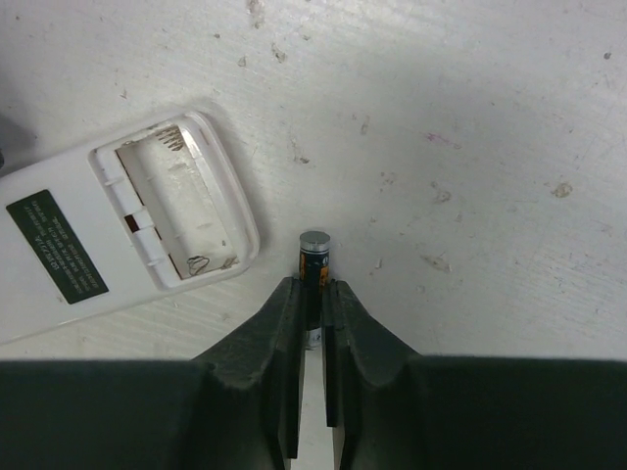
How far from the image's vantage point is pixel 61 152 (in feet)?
0.469

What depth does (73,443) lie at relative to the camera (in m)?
0.030

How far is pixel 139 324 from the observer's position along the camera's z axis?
166 mm

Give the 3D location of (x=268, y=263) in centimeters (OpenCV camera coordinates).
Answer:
(-1.6, 1.0, 15.0)

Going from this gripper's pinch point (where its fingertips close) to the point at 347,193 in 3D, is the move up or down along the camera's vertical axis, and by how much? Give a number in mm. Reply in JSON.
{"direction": "up", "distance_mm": 31}

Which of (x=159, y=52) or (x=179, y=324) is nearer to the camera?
(x=159, y=52)

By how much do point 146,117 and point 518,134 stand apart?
4.53 inches

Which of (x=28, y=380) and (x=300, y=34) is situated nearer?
(x=28, y=380)

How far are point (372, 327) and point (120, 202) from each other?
0.298 feet

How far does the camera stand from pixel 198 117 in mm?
133

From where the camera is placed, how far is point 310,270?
140 mm

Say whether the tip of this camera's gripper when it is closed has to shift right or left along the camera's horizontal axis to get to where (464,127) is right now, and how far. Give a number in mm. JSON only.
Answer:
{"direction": "right", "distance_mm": 45}

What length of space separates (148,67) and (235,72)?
27 mm

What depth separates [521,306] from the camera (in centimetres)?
14.6

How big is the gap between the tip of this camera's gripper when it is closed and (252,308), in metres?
0.026

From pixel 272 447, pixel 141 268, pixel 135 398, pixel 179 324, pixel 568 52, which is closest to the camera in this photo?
pixel 135 398

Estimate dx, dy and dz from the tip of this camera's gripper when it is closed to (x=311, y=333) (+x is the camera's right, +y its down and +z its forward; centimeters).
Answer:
(-0.1, 1.7, 0.0)

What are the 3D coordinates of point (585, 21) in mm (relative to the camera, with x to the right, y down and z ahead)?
(74, -58, 113)

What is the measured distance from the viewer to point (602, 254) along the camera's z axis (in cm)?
13.6

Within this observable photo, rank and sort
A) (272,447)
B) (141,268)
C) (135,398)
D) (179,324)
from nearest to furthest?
(135,398) → (272,447) → (141,268) → (179,324)

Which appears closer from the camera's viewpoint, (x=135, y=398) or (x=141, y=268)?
(x=135, y=398)

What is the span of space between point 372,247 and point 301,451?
0.325 ft

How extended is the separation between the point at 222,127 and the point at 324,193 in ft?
0.125

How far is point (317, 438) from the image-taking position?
177 mm

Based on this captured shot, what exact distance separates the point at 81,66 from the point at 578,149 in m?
0.154

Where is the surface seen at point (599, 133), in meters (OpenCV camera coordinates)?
(0.084, -0.030, 0.123)

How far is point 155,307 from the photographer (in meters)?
0.162
